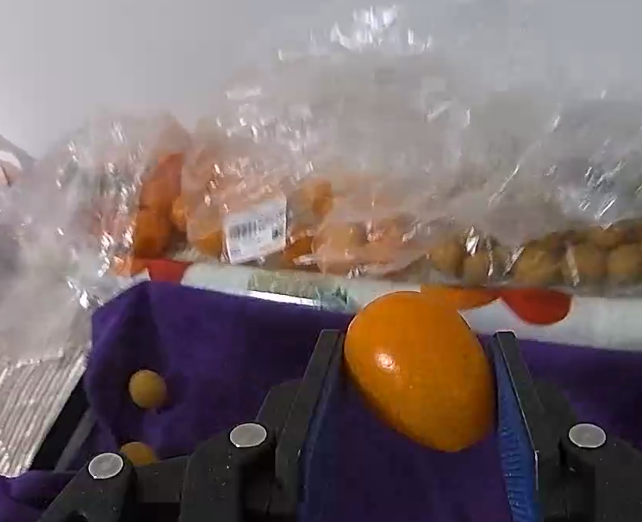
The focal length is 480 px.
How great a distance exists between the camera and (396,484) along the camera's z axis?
213 mm

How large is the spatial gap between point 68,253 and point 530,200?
36.4cm

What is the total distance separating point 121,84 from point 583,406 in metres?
0.469

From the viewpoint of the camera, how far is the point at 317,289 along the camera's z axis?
281 mm

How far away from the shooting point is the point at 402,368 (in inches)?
4.01

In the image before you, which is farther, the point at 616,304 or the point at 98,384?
the point at 98,384

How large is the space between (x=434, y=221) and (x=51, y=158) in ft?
1.118

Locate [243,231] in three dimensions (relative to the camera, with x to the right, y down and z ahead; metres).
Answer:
(-0.056, -0.021, 0.345)

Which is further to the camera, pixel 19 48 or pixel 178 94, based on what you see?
pixel 19 48

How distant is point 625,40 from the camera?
226 millimetres

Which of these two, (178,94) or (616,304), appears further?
(178,94)

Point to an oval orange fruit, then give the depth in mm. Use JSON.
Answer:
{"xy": [420, 378], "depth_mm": 101}

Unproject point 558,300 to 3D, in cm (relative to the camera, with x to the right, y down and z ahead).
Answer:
(12.3, 2.3, 23.0)

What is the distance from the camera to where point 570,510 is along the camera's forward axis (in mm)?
61

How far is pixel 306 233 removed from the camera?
315mm

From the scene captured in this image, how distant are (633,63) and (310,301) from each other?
24.6 cm

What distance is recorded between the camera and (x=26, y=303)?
41.7cm

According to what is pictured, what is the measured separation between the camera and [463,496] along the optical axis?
0.647ft
